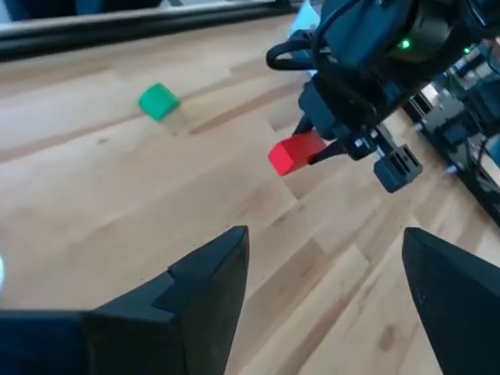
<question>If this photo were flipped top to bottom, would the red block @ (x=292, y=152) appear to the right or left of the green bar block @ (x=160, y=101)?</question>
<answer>right</answer>
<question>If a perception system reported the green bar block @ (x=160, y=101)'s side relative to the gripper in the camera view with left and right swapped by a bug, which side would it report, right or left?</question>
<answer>right</answer>
